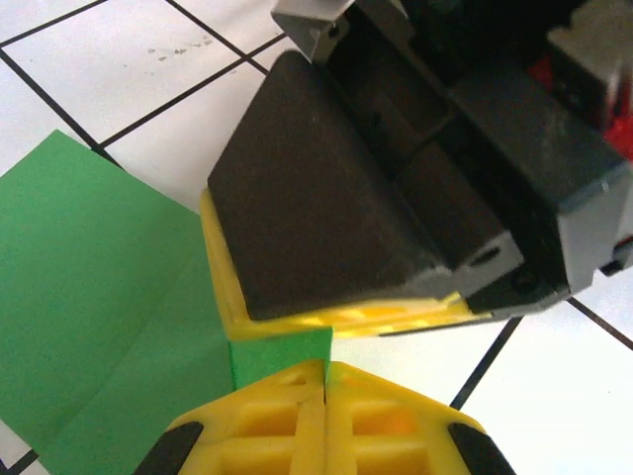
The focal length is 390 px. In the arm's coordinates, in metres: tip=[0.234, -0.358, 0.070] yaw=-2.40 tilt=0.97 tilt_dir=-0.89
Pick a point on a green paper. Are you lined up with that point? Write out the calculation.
Green paper: pixel (115, 346)
Going straight down, the gripper lands at: (304, 409)
Error right in the picture ≈ -0.075 m
Error up in the picture ≈ 0.021 m
Picture right, in the arm's axes = (cos(yaw), sin(yaw)) = (cos(-2.40), sin(-2.40)) = (-0.737, -0.675)
Picture up, in the arm's axes = (-sin(yaw), cos(yaw)) = (0.675, -0.737)
Move = error right × picture right + error up × picture up = -0.075 × (-0.737, -0.675) + 0.021 × (0.675, -0.737) = (0.069, 0.035) m
New position = tip + move = (0.234, -0.358) + (0.069, 0.035) = (0.303, -0.323) m
Length of the move = √(0.069² + 0.035²) = 0.077 m
Lined up (within 0.02 m)? 0.077 ≥ 0.02, so no
